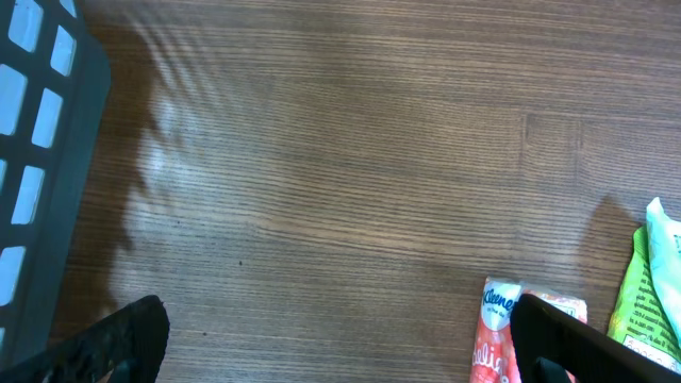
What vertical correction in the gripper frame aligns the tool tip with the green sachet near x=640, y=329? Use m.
Move 0.080 m down.
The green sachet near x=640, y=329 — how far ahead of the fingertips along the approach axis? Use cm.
Around 6.8 cm to go.
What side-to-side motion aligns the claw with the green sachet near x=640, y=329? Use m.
Probably 0.168 m to the right.
